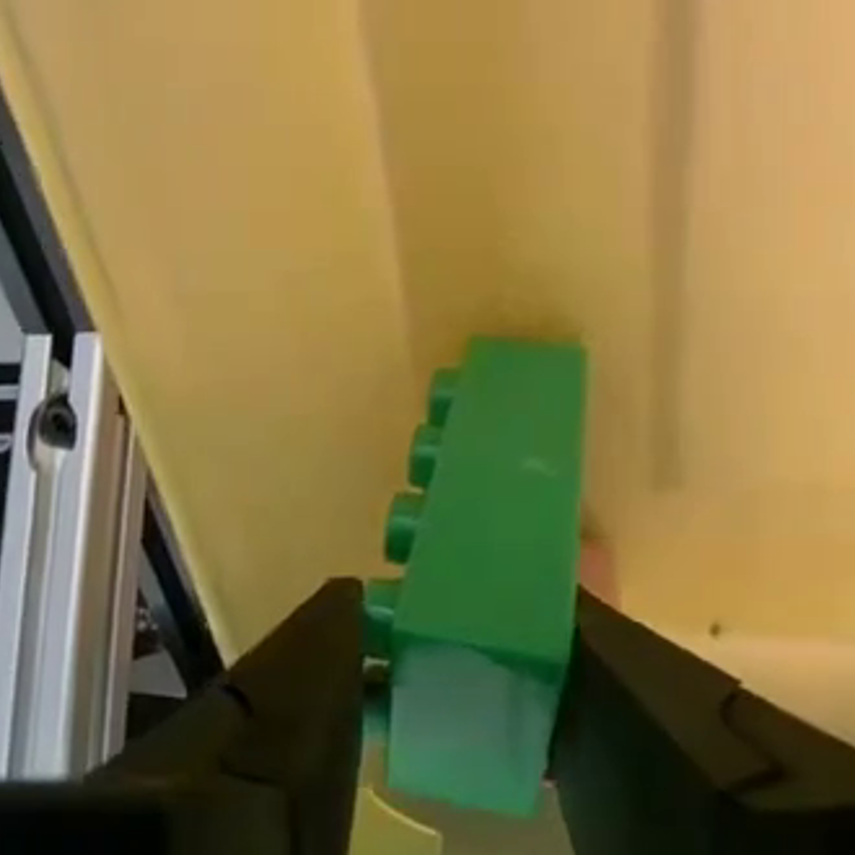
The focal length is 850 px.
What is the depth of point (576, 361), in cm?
12.9
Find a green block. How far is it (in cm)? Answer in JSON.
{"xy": [472, 620], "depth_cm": 8.9}
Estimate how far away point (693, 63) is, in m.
0.109
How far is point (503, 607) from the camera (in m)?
0.090
